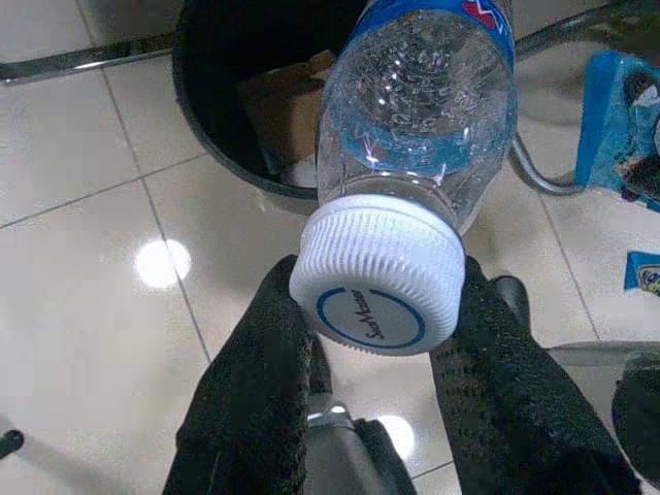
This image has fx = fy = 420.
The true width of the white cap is 2.8 cm.
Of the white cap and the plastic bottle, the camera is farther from the plastic bottle.
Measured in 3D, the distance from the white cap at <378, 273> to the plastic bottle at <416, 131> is 4.7 cm.
